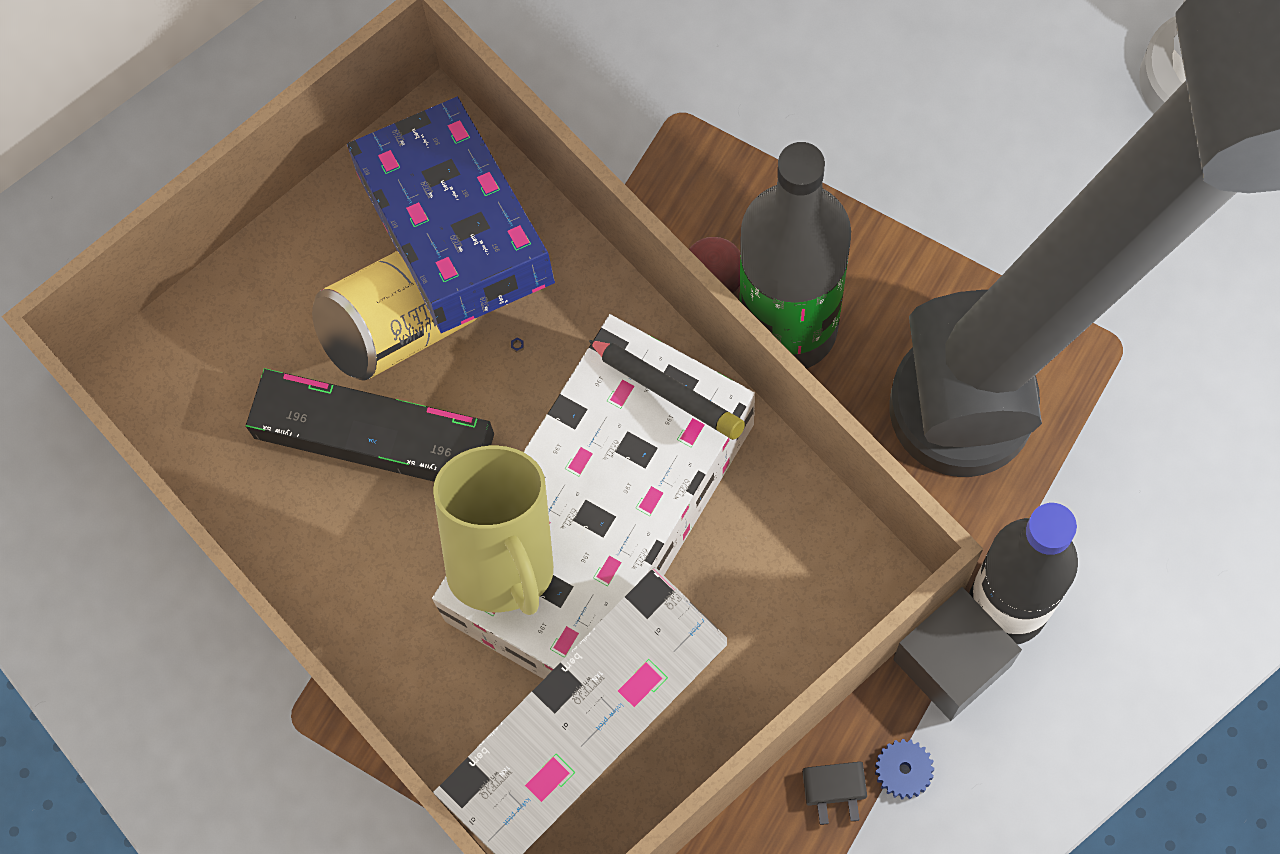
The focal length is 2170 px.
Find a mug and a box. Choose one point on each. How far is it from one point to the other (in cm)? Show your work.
Mug: pixel (497, 551), depth ≈ 145.1 cm
Box: pixel (451, 214), depth ≈ 159.5 cm
Difference in the image plane ≈ 24.3 cm
Depth difference = 159.5 - 145.1 = 14.4 cm
Straight-line distance = √(difference in the image plane² + depth difference²) = √(24.3² + 14.4²) = 28.2 cm
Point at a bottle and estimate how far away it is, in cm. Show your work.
Position in the image: (796, 256)
Edge pixels: (741, 246), (847, 261)
Apparent size = √((847 - 741)² + (261 - 246)²) = 107 px
Actual size ≈ 7.3 cm
Depth = focal length × actual size / apparent size = 2170 × 7.3 / 107 = 148.0 cm
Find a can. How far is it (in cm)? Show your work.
Position in the image: (374, 319)
Edge pixels: (364, 268), (412, 354)
Apparent size = √((412 - 364)² + (354 - 268)²) = 98 px
Actual size ≈ 7.2 cm
Depth = focal length × actual size / apparent size = 2170 × 7.2 / 98 = 159.4 cm
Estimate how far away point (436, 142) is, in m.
1.633
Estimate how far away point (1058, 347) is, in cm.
143.3
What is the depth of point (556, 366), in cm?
166.9
